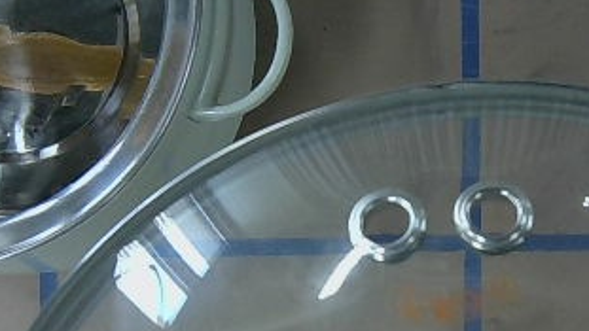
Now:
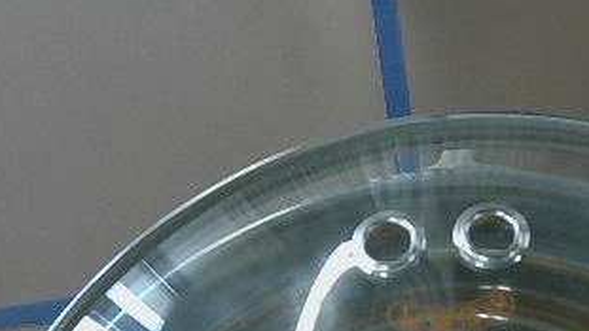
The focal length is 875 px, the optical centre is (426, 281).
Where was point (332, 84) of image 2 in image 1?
out of view
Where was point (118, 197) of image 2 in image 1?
out of view
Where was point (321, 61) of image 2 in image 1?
out of view
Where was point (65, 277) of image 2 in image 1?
out of view
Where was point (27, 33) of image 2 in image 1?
out of view
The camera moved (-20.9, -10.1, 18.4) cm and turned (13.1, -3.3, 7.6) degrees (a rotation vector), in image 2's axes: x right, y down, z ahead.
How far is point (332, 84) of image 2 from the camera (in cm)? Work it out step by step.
Match in image 1: out of view, so can't triangulate
Estimated depth ≈ 36.4 cm
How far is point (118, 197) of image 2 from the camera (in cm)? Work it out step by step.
Match in image 1: out of view, so can't triangulate
Estimated depth ≈ 36.1 cm
